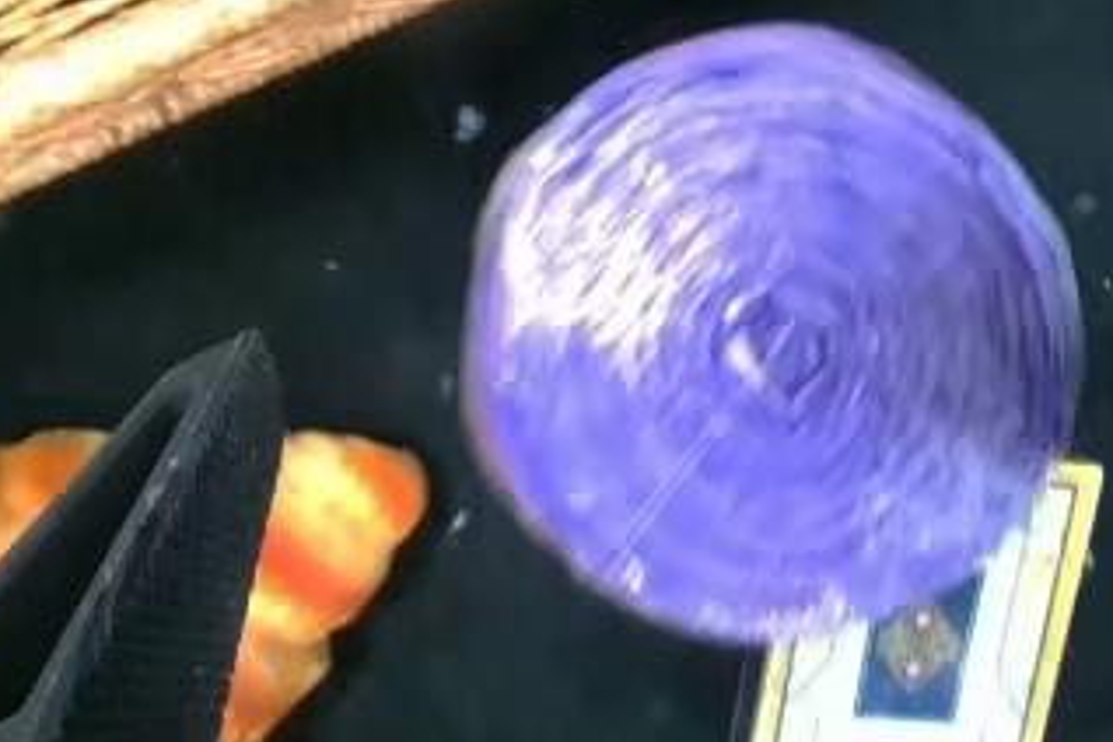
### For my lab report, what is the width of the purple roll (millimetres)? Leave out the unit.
64

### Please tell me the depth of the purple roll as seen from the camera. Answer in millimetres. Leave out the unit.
110

